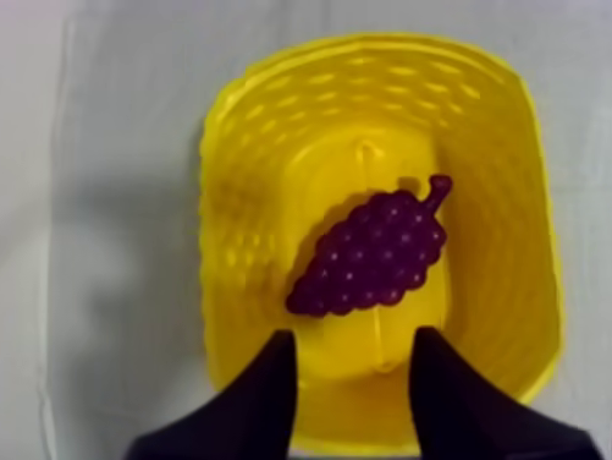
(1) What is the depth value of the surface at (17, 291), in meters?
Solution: approx. 0.377 m
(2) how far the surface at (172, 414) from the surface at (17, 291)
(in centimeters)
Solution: approx. 18.4 cm
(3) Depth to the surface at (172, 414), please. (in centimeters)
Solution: approx. 36.4 cm
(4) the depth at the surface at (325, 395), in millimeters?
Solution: approx. 315 mm
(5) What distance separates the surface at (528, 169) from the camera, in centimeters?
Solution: approx. 24.6 cm
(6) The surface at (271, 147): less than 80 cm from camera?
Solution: yes
